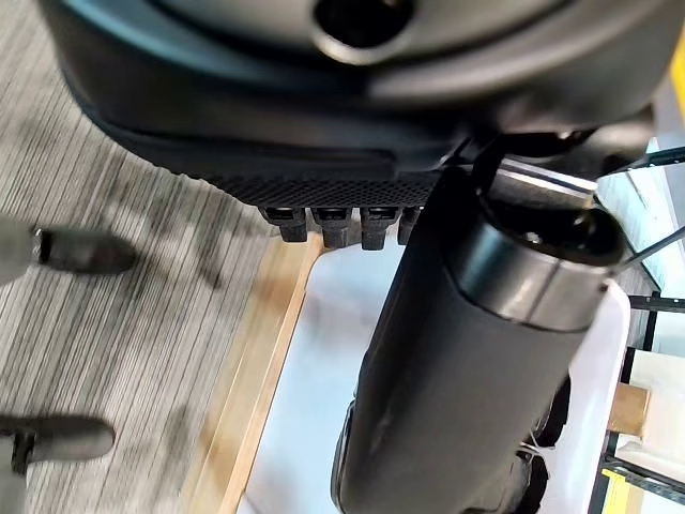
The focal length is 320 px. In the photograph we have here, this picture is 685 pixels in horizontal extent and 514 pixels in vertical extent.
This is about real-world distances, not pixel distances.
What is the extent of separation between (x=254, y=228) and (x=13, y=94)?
0.370 meters

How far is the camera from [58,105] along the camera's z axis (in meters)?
0.458

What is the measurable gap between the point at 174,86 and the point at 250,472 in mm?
471

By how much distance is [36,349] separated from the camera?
1.540ft

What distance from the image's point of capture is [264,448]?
15.85 inches

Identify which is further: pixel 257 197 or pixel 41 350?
pixel 41 350

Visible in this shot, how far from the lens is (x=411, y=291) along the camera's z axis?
0.064m

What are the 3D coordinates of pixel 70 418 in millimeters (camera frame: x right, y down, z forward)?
(-435, 222, 483)

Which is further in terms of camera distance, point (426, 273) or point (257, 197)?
point (257, 197)

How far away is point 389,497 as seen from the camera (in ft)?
0.250

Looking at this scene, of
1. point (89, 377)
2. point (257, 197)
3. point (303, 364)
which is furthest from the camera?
point (89, 377)

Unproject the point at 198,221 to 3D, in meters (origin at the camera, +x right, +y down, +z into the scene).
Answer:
(-0.283, -0.086, 0.571)

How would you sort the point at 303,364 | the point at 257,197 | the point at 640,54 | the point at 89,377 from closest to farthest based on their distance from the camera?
the point at 640,54 < the point at 257,197 < the point at 303,364 < the point at 89,377

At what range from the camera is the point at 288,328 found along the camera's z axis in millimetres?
470

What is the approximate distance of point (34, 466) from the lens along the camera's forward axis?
0.477m

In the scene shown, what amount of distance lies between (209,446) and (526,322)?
0.568 m

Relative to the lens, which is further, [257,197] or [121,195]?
[121,195]

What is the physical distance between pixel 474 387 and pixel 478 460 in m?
0.020

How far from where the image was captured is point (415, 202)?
93 mm

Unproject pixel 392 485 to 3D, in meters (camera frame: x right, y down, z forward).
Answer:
(0.007, 0.049, 0.074)

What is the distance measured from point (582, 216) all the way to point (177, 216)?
610 mm

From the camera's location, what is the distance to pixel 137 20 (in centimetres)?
3.8

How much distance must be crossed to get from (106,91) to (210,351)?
0.630 metres
